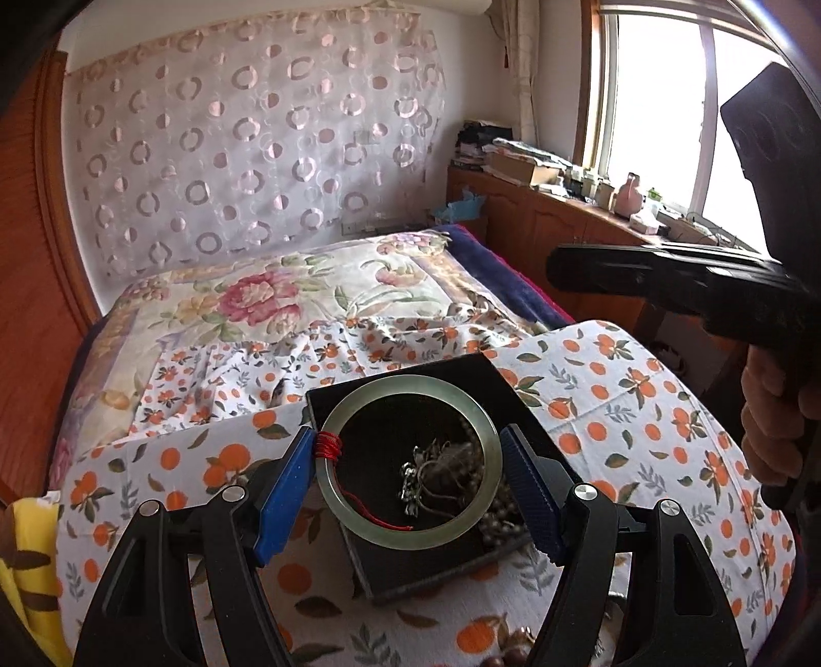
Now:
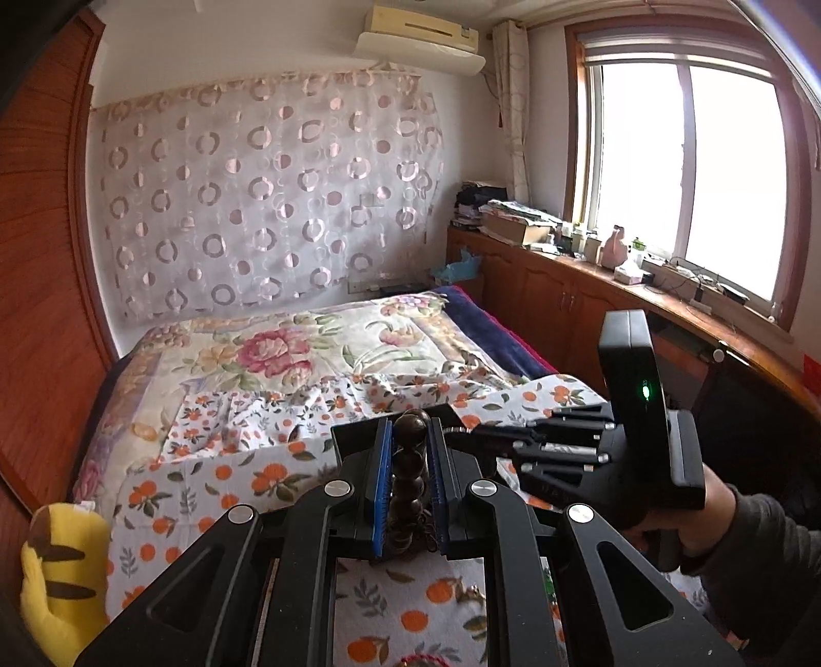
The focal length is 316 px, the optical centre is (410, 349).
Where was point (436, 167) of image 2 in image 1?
[436, 105]
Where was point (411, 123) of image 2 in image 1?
[410, 60]
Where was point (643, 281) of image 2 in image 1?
[658, 233]
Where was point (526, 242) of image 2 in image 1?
[534, 183]
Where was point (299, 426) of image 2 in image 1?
[284, 380]
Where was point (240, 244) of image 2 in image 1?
[226, 188]
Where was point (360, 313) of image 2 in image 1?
[354, 252]
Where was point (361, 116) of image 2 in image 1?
[355, 52]
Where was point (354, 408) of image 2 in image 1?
[348, 356]
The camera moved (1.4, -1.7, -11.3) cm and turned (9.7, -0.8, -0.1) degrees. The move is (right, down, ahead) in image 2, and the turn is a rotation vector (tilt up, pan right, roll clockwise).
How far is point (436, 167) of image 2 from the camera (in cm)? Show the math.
Same point in image 1: (436, 105)
Lens distortion: too large to triangulate
Depth ≈ 192.8 cm
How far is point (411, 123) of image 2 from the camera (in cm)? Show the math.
Same point in image 1: (410, 60)
Lens distortion: too large to triangulate
Depth ≈ 170.7 cm
